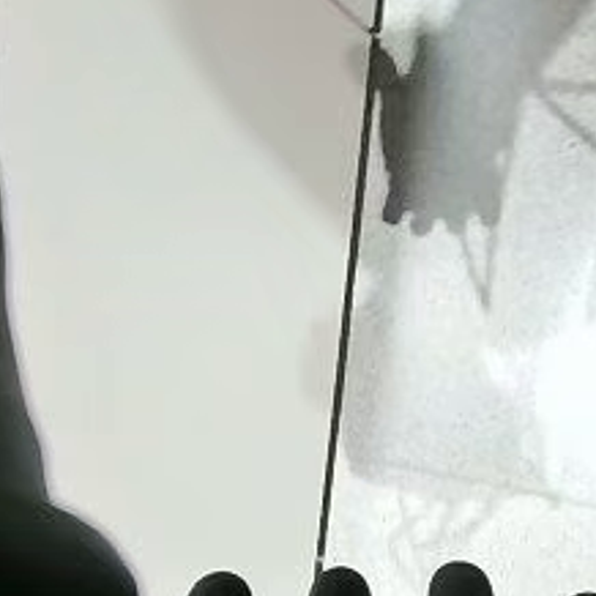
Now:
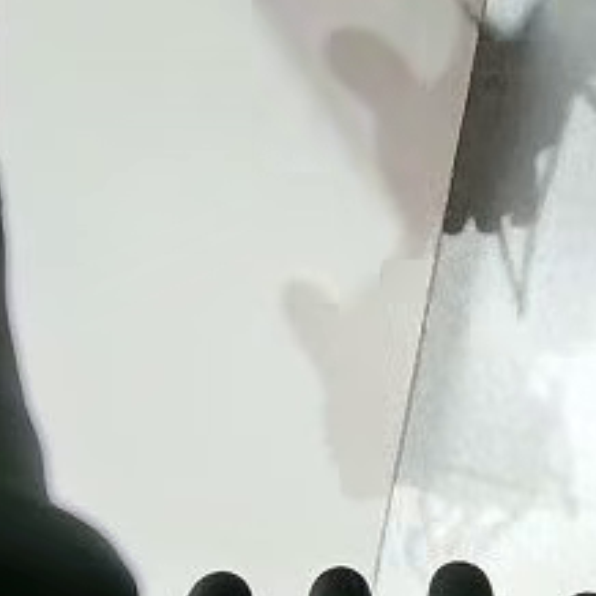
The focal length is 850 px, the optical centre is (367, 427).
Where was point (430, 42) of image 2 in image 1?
[319, 57]
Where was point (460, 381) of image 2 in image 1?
[393, 378]
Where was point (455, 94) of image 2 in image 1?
[353, 104]
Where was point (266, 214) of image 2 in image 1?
[152, 237]
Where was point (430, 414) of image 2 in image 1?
[367, 412]
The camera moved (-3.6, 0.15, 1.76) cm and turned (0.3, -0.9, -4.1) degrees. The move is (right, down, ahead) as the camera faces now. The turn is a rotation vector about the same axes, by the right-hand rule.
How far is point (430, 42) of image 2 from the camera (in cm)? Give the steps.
In image 1: (319, 57)
Lens distortion: too large to triangulate
Depth ≈ 43.2 cm
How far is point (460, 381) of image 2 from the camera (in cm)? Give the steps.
In image 1: (393, 378)
Lens distortion: small
Corrected for the turn = (393, 378) rotated by (-0.3, 0.9, 4.1) degrees = (410, 385)
Disparity in x = 410 − 460 = -50 px
Pixels from centre = 410 − 367 = 43 px
Depth = (focal length × move right − pixels from centre × move ahead) / disparity = (850 × (-3.6) − 43 × 1.76) / (-50) = (-3060 − 75.68) / (-50) = -3135.68 / (-50) = 62.7 cm
